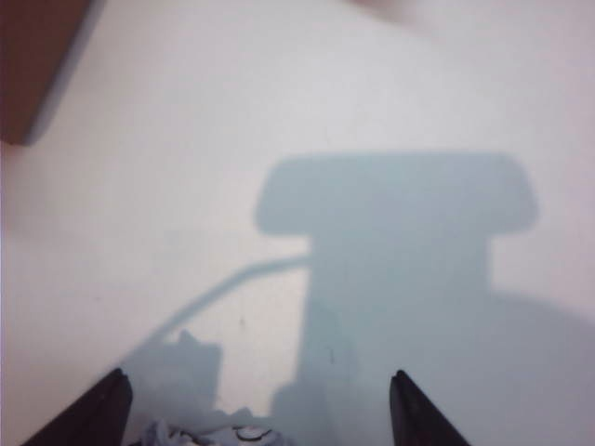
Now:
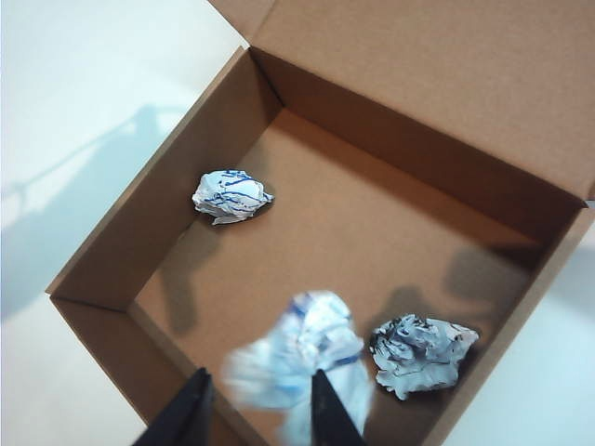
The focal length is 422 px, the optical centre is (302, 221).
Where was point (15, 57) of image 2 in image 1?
out of view
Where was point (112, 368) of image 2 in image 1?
out of view
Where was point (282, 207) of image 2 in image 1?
out of view
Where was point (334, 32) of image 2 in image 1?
out of view
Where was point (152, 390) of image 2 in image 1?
out of view
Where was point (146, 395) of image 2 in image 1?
out of view
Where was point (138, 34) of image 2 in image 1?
out of view
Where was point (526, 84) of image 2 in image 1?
out of view
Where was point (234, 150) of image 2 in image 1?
out of view
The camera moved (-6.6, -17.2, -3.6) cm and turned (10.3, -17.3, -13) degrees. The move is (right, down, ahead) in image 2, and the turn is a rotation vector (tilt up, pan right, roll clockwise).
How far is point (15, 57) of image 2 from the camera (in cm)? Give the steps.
Same point in image 1: out of view, so can't triangulate
Depth: about 45.3 cm
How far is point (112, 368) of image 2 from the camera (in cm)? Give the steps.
Same point in image 1: out of view, so can't triangulate
Depth: about 21.8 cm
